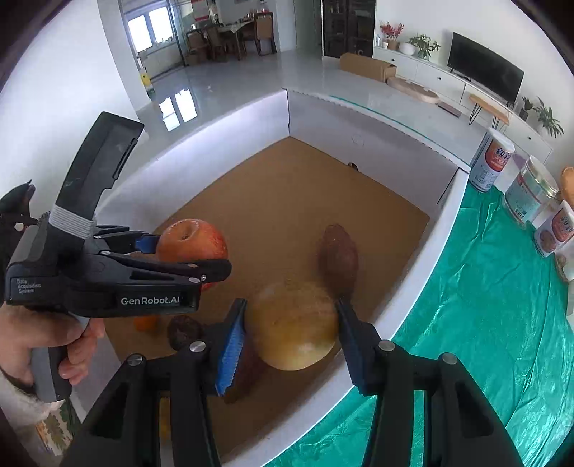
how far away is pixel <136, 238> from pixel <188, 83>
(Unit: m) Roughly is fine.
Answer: about 3.6 m
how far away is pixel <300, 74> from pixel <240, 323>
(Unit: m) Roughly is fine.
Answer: about 2.8 m
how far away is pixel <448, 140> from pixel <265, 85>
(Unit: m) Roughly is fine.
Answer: about 1.9 m
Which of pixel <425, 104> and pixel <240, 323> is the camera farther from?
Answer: pixel <425, 104>
